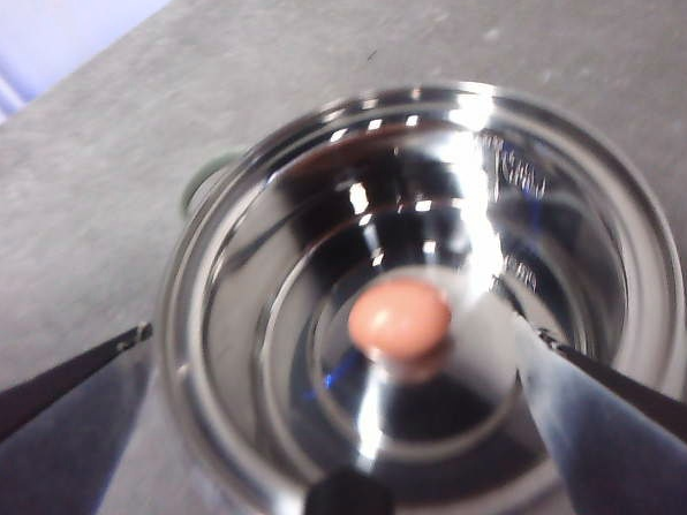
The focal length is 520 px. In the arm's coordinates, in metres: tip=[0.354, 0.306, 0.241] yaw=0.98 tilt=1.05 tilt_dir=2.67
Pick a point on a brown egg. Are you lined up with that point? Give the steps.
Brown egg: at (401, 316)
Going straight down, the gripper lands at: (402, 493)
Gap right in the image ≈ 0.010 m
Gap up in the image ≈ 0.072 m
Image right, in the arm's axes = (cos(yaw), sin(yaw)) = (cos(0.98), sin(0.98)) = (0.557, 0.830)
Image up, in the arm's axes = (-sin(yaw), cos(yaw)) = (-0.830, 0.557)
Move = gap right × image right + gap up × image up = 0.010 × (0.557, 0.830) + 0.072 × (-0.830, 0.557) = (-0.054, 0.048) m
Target = tip + move = (0.354, 0.306) + (-0.054, 0.048) = (0.300, 0.354) m
Length of the move = √((-0.054)² + 0.048²) = 0.072 m
Lined up (within 0.02 m)? 0.072 ≥ 0.02, so no
